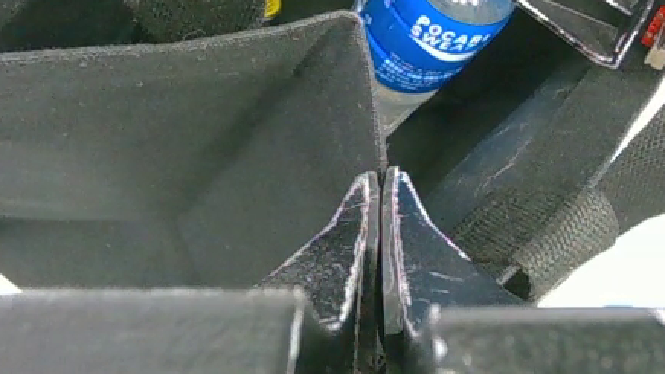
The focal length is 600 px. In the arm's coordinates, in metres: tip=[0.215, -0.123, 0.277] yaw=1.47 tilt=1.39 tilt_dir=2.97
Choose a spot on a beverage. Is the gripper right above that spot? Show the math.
Beverage: at (426, 28)
Going straight down, the gripper lands at: (242, 336)
Gap right in the image ~ 0.039 m
Gap up in the image ~ 0.098 m
Image right, in the arm's axes = (cos(yaw), sin(yaw)) = (cos(1.47), sin(1.47)) = (0.101, 0.995)
Image up, in the arm's axes = (-sin(yaw), cos(yaw)) = (-0.995, 0.101)
Move = gap right * image right + gap up * image up = 0.039 * (0.101, 0.995) + 0.098 * (-0.995, 0.101) = (-0.094, 0.049) m
New position = tip + move = (0.215, -0.123) + (-0.094, 0.049) = (0.121, -0.074) m
Distance to move = sqrt((-0.094)**2 + 0.049**2) = 0.106 m
Lined up (within 0.02 m)? 0.106 >= 0.02, so no
